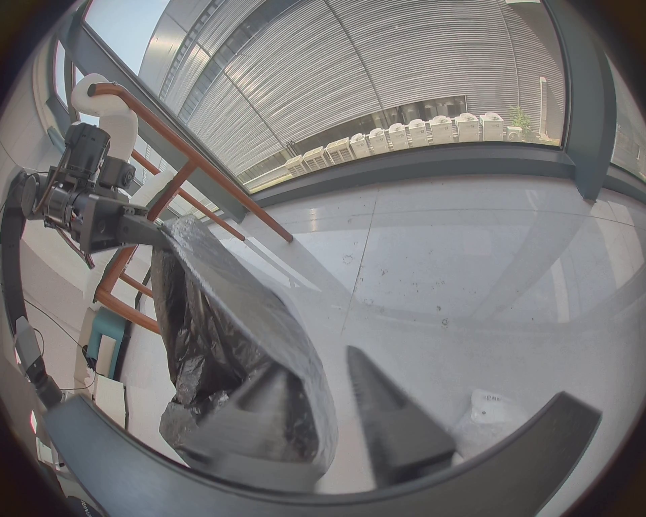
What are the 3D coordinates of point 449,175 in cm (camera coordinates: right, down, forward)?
(37.3, -24.5, 41.2)

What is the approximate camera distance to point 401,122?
41.2cm

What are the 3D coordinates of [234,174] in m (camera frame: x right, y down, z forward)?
(-0.497, -0.482, 0.869)

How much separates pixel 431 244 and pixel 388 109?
40.6 cm

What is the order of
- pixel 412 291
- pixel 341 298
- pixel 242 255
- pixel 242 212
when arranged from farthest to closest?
pixel 242 212
pixel 242 255
pixel 341 298
pixel 412 291

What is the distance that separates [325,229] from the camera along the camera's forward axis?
0.554 metres

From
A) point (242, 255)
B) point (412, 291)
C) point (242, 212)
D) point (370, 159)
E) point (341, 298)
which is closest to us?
point (412, 291)

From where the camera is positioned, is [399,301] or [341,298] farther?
[341,298]

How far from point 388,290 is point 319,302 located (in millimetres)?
169

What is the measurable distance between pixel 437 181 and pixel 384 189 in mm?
162

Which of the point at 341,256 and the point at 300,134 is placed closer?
the point at 341,256

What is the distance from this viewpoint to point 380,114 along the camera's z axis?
41.6 cm

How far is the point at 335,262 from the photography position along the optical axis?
46.4 cm

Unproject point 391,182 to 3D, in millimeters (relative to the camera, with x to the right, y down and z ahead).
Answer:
(224, -249, 514)

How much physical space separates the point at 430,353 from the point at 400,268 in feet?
0.602

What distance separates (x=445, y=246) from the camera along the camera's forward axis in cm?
33.1

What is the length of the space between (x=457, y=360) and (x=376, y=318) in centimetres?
17.0

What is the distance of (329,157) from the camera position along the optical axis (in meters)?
0.614

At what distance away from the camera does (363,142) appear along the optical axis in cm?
51.8

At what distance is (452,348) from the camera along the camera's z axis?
23.6cm

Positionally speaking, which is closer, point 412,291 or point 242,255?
point 412,291

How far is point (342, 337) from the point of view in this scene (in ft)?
1.146

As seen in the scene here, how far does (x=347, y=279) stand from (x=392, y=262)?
11.4 centimetres
